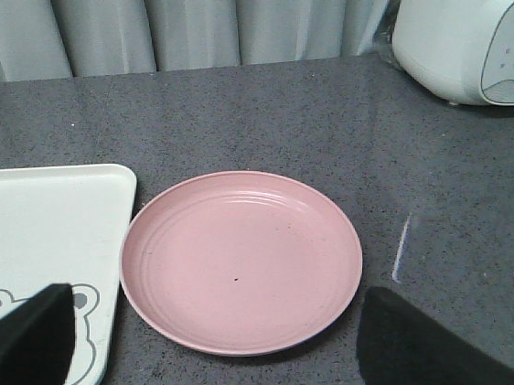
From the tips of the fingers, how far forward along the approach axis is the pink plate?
roughly 9.6 inches
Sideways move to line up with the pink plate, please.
right 0.8 inches
